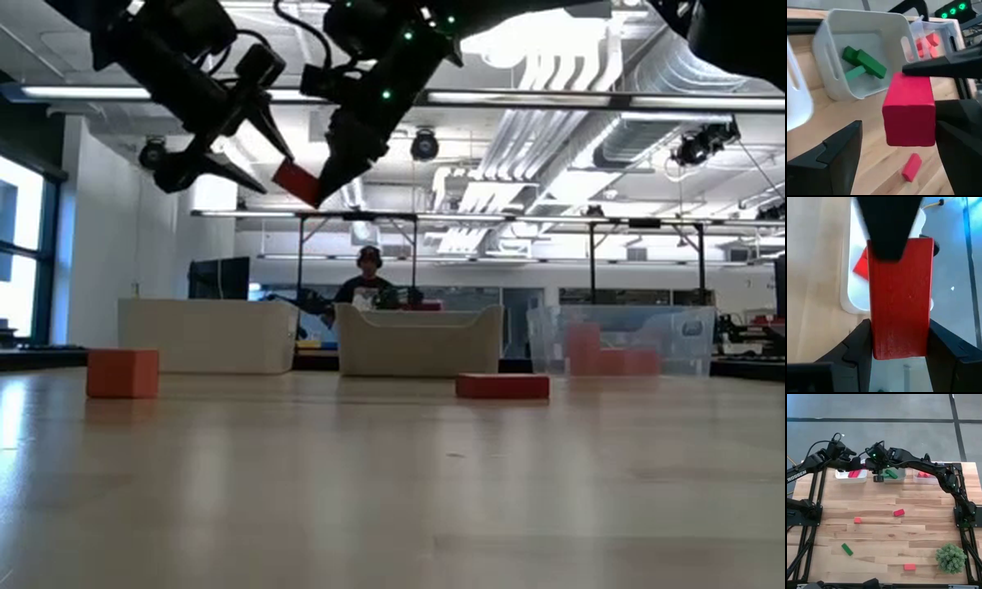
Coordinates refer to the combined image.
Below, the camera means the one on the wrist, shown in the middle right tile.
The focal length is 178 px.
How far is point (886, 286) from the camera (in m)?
0.083
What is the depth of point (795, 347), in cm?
26.1
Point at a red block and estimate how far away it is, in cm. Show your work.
Location: (901, 298)
Edge pixels: (899, 260), (901, 358)
Apparent size = sqrt((901 - 899)^2 + (358 - 260)^2) = 98 px
Physical size ≈ 4.9 cm
Distance from the camera = focal length * physical size / apparent size = 178 * 4.9 / 98 = 8.9 cm
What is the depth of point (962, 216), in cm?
208.9
